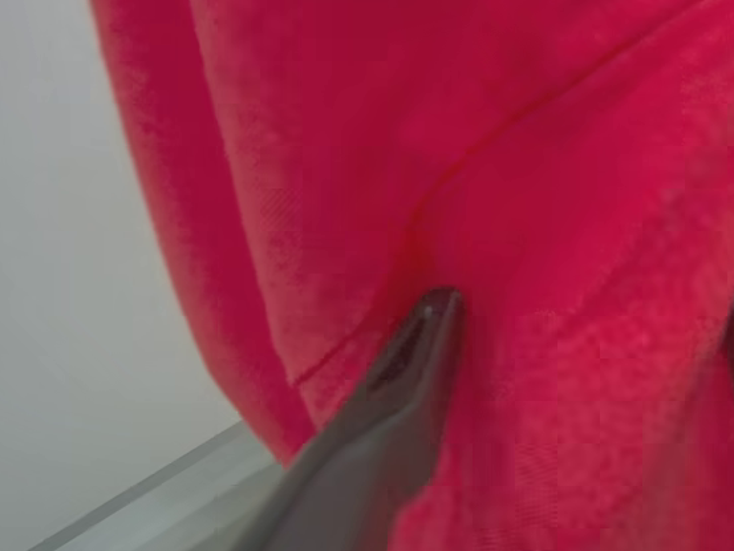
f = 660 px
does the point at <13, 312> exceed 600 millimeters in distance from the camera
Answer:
nope
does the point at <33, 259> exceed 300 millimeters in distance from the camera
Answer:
yep
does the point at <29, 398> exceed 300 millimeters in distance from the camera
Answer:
yep
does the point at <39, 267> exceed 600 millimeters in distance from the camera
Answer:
nope
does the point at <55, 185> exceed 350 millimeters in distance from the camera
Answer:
yep
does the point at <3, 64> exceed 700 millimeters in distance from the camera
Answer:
nope
